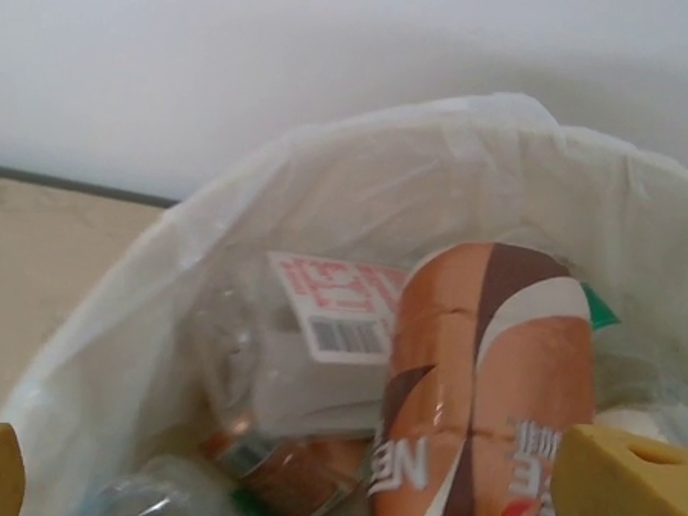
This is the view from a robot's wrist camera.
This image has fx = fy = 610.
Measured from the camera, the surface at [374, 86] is 407 mm away.
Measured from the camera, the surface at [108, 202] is 564 mm away.
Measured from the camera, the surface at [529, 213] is 240 mm away.
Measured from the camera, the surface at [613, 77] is 361 mm away.
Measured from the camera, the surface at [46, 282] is 516 mm away.
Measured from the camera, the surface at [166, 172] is 550 mm away.
